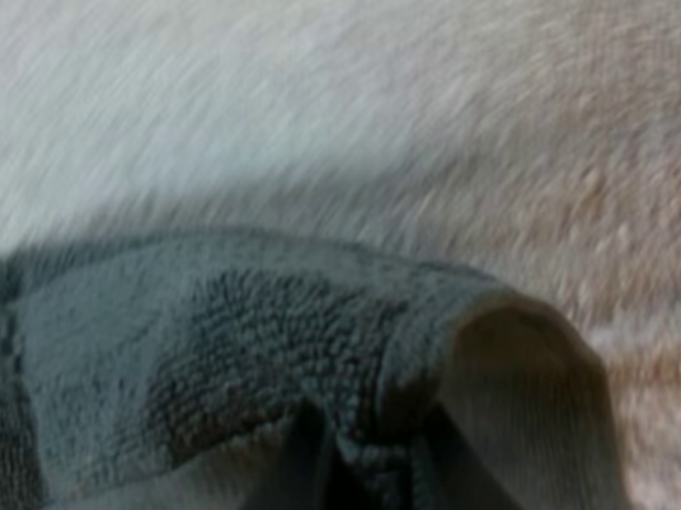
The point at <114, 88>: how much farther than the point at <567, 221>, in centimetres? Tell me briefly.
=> Depth difference is 4.2cm.
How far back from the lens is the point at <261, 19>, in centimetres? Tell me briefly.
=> The point at <261, 19> sits about 23.8cm away.
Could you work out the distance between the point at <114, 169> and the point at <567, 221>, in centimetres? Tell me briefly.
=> Close to 14.3cm.
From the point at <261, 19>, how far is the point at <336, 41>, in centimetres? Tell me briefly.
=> I get 2.5cm.
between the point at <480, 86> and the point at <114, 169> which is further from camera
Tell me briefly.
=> Probably the point at <114, 169>.
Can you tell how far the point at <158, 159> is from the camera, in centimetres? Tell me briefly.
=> Roughly 24.9cm.
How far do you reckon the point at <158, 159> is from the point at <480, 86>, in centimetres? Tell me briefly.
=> Just about 10.4cm.
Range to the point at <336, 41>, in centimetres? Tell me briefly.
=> Looks like 23.0cm.
